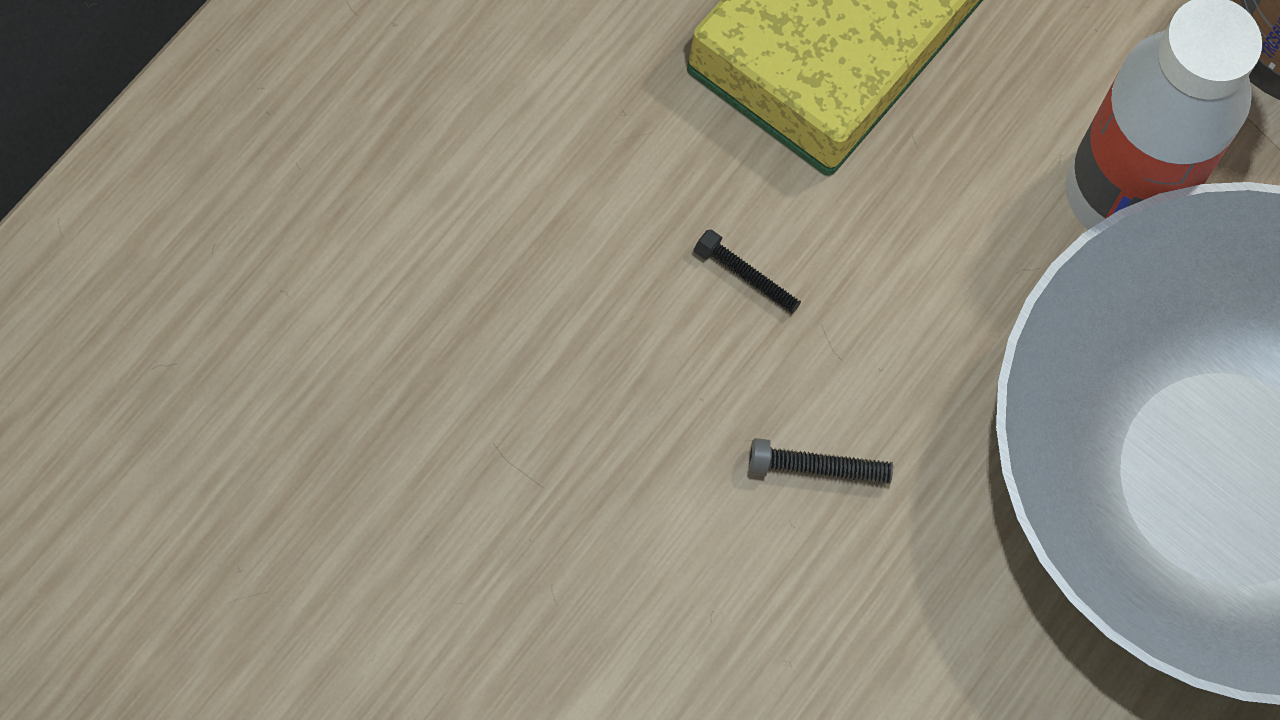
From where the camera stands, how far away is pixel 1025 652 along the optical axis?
35.17 inches

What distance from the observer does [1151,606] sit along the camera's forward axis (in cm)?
89.0

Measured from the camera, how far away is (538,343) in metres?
0.919

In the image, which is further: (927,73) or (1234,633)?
(927,73)

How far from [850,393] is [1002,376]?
0.217 feet

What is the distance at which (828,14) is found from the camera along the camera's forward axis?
3.077 feet

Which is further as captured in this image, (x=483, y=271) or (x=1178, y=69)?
(x=483, y=271)

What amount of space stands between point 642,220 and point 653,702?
0.172 m

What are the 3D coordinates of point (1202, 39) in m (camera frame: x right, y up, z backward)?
(0.178, 0.101, -0.848)

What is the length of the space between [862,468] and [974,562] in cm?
4.9

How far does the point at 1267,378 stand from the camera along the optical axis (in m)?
0.930

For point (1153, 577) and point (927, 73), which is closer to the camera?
point (1153, 577)

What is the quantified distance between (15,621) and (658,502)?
21.5 cm

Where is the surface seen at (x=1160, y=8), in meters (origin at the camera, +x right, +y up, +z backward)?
(0.191, 0.129, -0.984)

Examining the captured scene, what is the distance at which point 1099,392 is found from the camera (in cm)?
92.0

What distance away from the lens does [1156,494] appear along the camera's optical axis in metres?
0.912

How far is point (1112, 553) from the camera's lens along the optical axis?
0.900 meters
